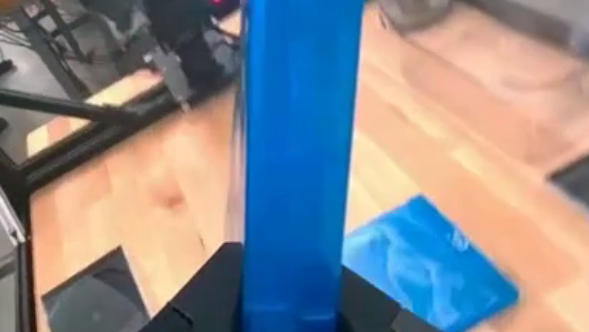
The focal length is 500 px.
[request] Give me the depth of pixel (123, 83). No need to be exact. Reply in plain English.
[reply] I'd say 91 cm.
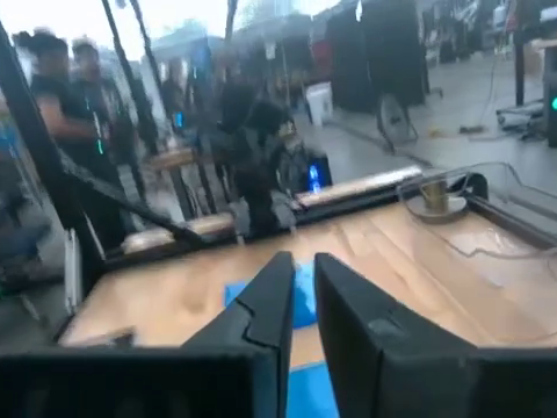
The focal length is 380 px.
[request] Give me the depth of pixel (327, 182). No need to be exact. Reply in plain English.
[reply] I'd say 303 cm.
